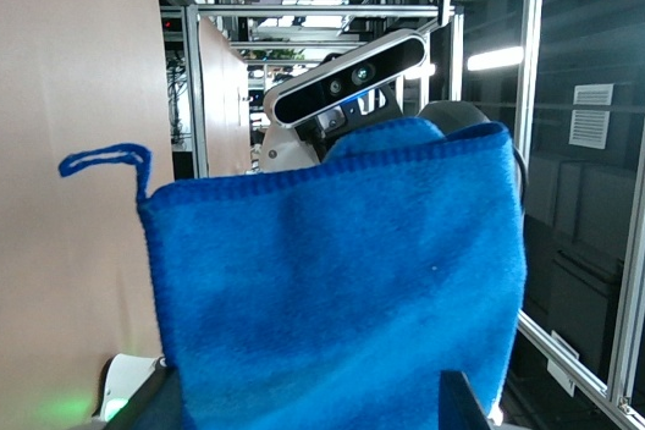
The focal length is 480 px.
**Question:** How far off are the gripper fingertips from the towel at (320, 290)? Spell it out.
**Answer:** four centimetres

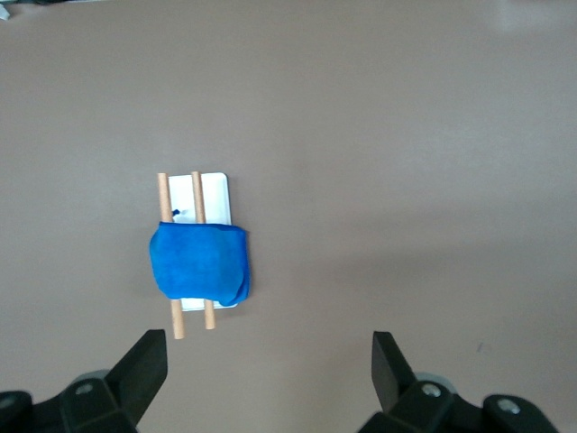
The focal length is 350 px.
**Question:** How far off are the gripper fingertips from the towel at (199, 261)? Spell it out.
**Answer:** thirty-nine centimetres

